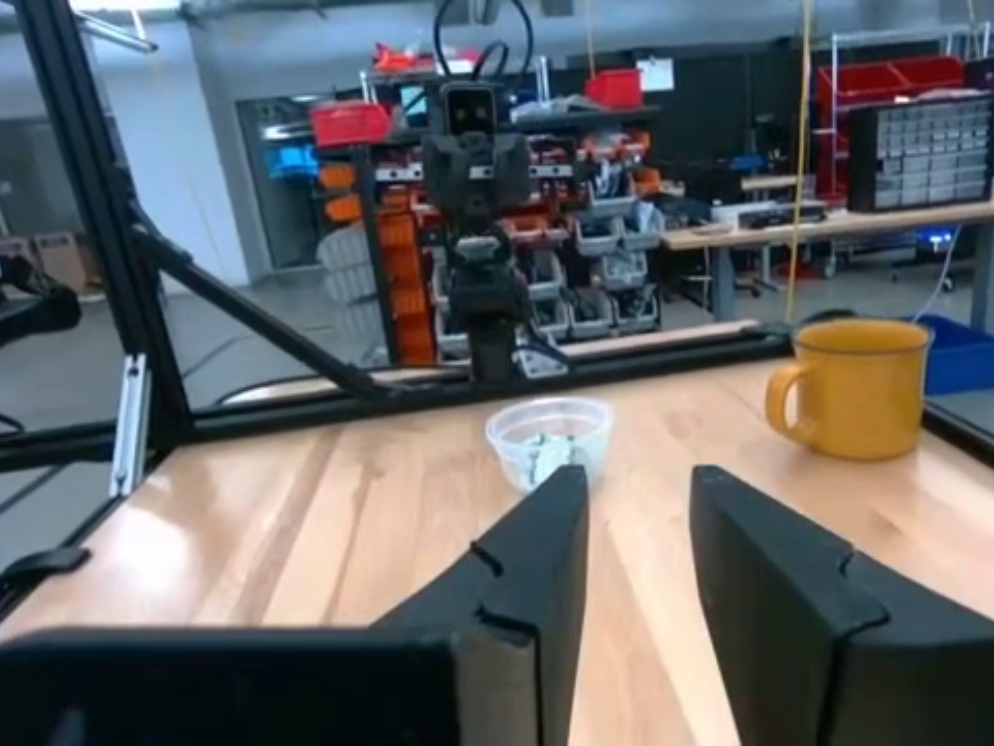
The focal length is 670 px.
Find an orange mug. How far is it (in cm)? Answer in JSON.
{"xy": [858, 384], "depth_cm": 51.8}
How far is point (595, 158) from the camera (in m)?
2.223
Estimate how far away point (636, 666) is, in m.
0.355
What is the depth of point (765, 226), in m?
2.403
